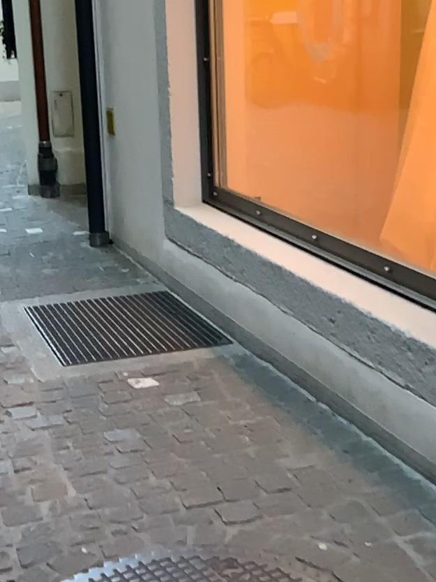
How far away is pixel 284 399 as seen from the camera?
137 inches

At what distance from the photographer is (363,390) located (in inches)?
123

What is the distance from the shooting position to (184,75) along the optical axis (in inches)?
185

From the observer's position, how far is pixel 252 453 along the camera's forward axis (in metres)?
3.05

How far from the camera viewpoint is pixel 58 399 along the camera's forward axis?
3515mm

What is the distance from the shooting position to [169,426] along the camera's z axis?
3261 mm

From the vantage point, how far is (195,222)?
4499 millimetres

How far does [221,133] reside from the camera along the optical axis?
4742 mm
